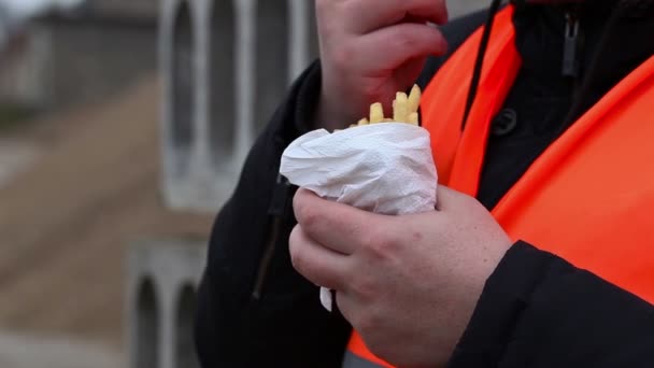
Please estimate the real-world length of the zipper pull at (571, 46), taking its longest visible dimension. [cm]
3.5 centimeters
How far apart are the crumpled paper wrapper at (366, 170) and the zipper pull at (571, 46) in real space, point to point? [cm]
15.3 centimeters
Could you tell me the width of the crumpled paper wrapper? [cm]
7.7 centimeters
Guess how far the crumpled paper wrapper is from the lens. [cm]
90.8 centimeters
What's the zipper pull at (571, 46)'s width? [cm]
0.9 centimeters
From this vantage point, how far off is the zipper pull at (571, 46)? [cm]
98.5 centimeters
